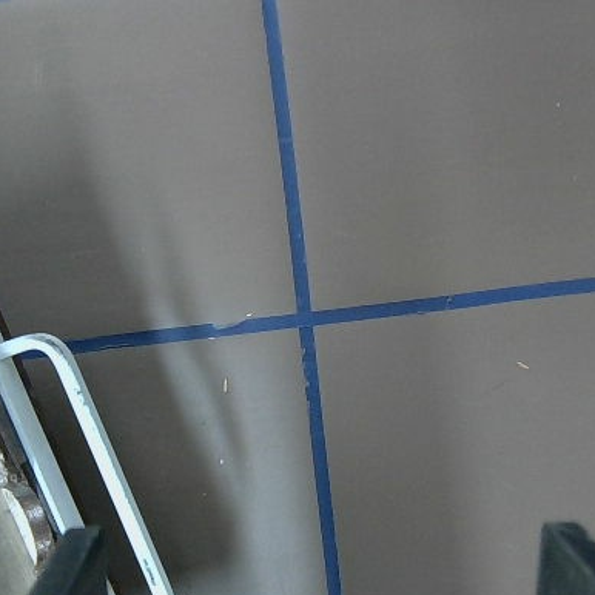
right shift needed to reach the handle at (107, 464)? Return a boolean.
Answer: false
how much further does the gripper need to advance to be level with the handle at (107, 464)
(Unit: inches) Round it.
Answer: 7 in
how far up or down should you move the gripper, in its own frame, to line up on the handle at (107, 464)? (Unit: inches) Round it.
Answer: 2 in down
